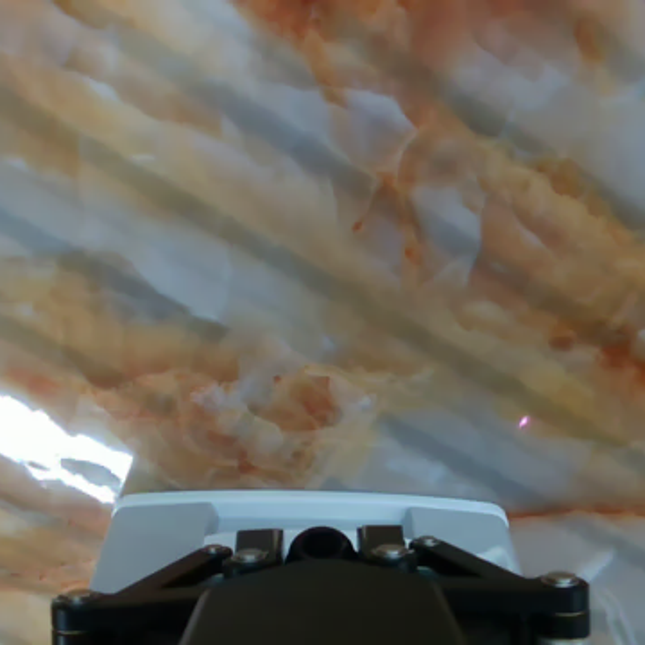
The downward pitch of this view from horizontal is 62°.
